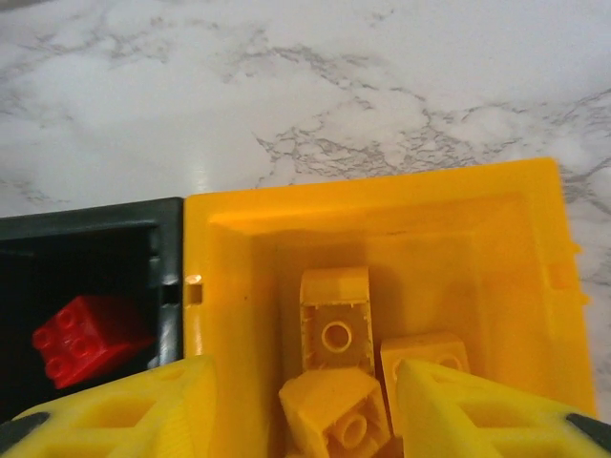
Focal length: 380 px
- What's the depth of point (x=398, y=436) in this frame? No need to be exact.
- Approx. 14cm.
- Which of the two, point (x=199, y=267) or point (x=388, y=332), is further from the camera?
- Point (x=388, y=332).
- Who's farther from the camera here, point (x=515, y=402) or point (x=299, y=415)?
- Point (x=299, y=415).
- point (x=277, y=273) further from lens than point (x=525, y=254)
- Yep.
